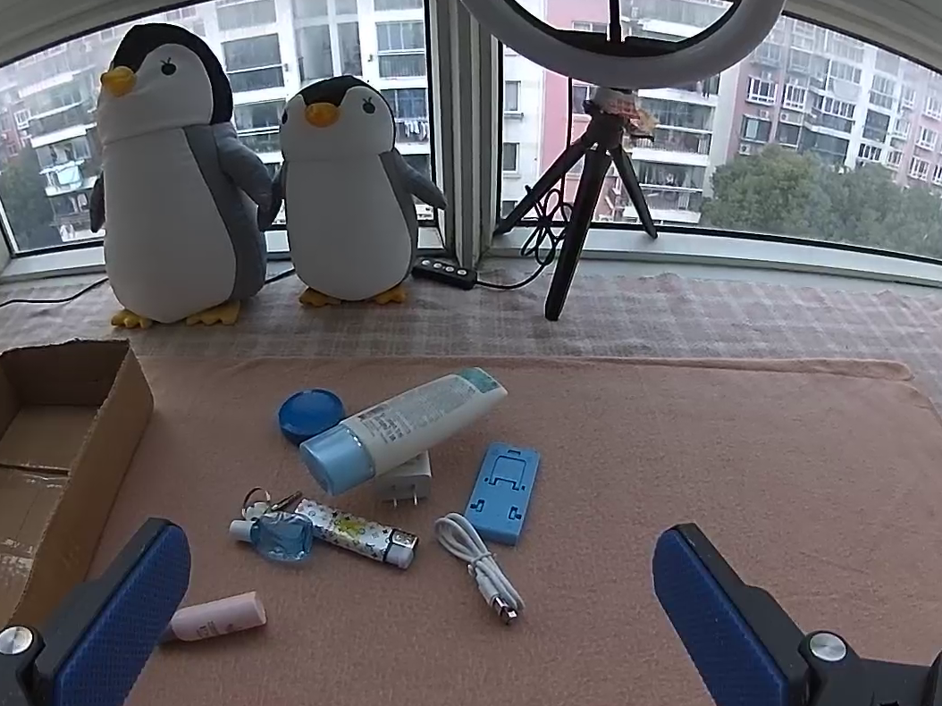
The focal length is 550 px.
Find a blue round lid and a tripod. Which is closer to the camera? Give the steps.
Blue round lid: pixel (309, 412), depth ≈ 40.6 cm
Tripod: pixel (597, 149), depth ≈ 45.1 cm
Compare the depths: 40.6 < 45.1
Answer: blue round lid
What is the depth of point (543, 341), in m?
0.48
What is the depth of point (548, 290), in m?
0.55
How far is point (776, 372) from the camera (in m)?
0.43
